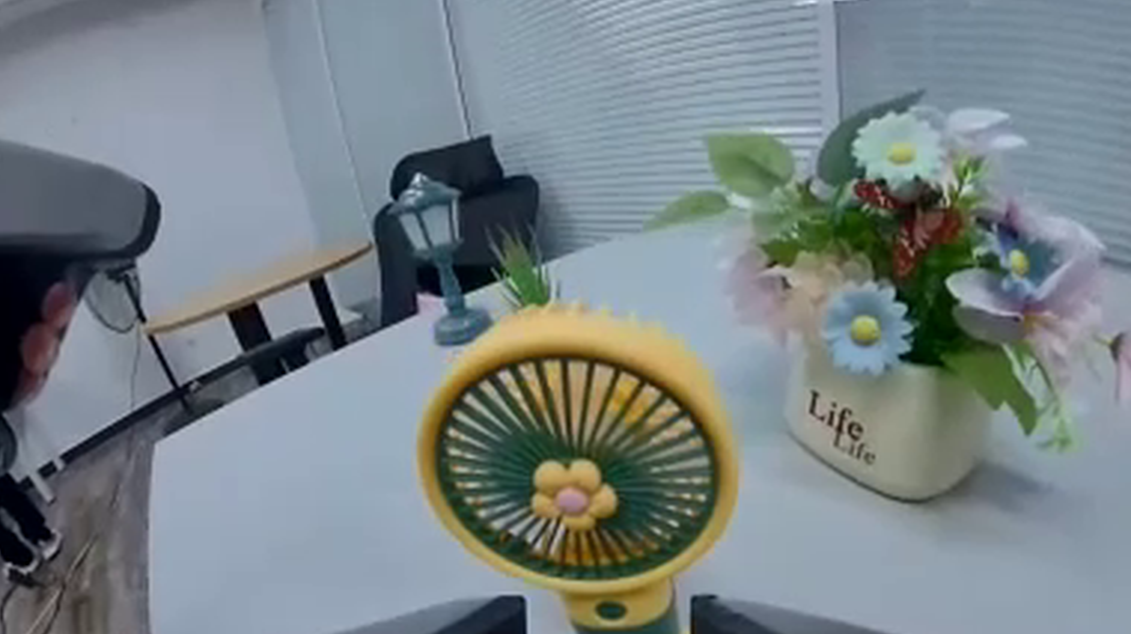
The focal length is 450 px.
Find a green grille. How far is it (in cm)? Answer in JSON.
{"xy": [540, 412], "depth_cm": 10.2}
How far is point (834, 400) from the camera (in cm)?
23.3
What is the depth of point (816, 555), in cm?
20.4
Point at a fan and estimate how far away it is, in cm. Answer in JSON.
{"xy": [578, 459], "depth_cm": 10.4}
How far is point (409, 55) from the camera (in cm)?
131.6
